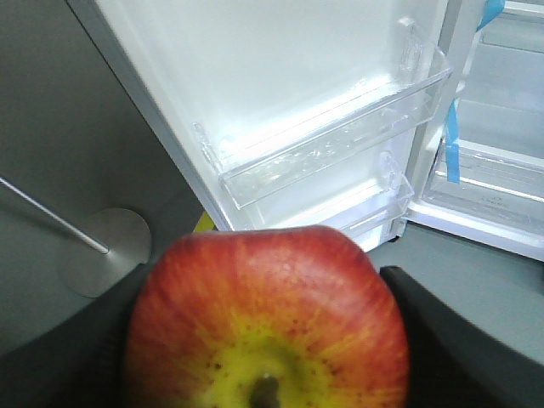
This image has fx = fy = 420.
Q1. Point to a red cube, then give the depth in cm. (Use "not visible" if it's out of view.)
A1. not visible

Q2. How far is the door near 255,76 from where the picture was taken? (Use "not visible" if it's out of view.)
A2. 45.2 centimeters.

